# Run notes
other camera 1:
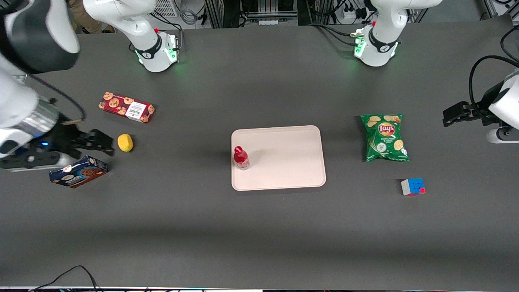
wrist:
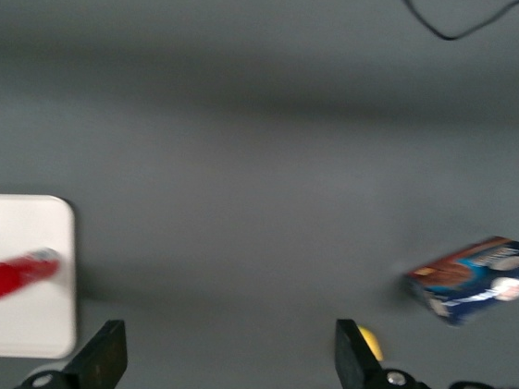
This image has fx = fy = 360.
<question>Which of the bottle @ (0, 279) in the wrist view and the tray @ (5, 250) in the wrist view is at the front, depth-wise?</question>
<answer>The bottle.</answer>
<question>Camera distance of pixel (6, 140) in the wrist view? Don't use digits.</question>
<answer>Fifty-six centimetres.</answer>
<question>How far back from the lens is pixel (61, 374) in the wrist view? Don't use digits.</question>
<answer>Ten centimetres.</answer>
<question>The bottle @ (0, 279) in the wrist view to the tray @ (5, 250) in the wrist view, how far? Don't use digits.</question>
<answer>Fourteen centimetres.</answer>
